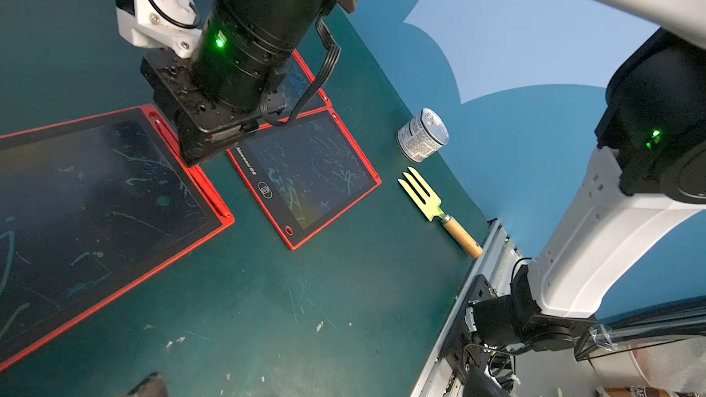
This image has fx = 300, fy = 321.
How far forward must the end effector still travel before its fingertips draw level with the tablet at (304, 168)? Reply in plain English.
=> 30.2 centimeters or so.
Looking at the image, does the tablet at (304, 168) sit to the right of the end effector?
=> Nope.
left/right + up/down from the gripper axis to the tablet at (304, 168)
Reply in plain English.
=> Move 1.5 centimeters left and 5.0 centimeters down.
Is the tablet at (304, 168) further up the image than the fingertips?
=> Yep.
